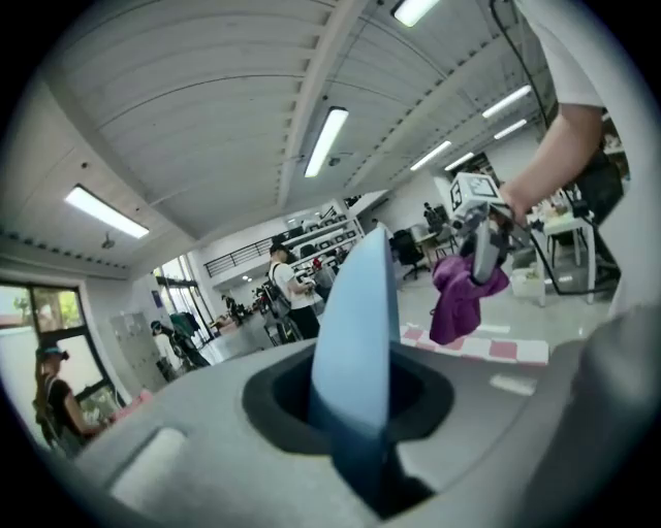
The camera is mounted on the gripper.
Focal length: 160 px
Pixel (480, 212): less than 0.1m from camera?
no
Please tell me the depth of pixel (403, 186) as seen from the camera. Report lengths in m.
4.33m
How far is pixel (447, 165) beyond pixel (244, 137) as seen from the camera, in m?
2.45m
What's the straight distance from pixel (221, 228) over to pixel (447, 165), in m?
6.41m
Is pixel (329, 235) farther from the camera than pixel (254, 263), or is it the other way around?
pixel (254, 263)
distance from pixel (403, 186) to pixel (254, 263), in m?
5.66m
